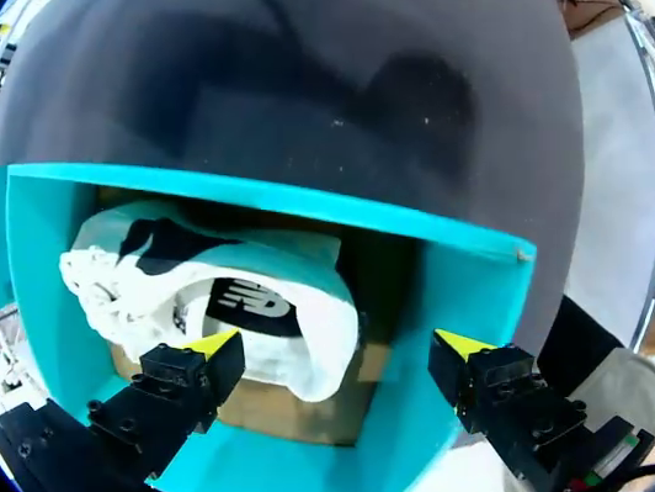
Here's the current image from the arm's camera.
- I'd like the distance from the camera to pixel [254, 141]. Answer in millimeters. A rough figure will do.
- 209 mm
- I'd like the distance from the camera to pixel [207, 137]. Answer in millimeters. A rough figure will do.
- 208 mm
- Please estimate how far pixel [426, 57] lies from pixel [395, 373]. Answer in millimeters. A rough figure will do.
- 301 mm
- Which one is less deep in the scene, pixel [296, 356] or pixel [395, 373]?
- pixel [296, 356]
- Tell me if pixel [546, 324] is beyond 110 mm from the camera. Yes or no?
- yes
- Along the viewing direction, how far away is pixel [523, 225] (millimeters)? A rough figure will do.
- 220 mm
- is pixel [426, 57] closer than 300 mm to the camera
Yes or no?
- yes
